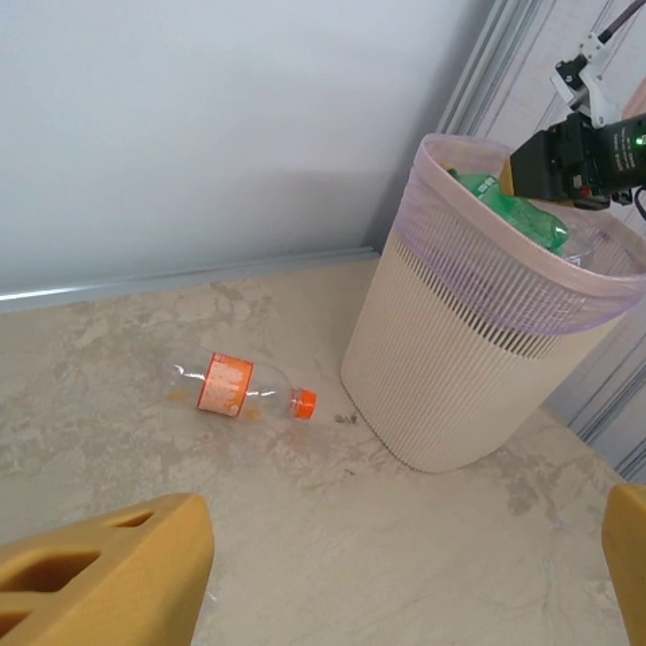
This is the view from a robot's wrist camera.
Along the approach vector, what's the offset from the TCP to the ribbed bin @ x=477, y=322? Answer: About 35.4 cm.
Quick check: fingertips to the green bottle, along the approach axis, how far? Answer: About 40.9 cm.
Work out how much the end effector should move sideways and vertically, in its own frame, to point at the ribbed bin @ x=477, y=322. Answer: Right: 6.7 cm and down: 13.7 cm.
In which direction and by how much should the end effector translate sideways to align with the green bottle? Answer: Right: 12.8 cm.
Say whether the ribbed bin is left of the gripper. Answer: Nope.
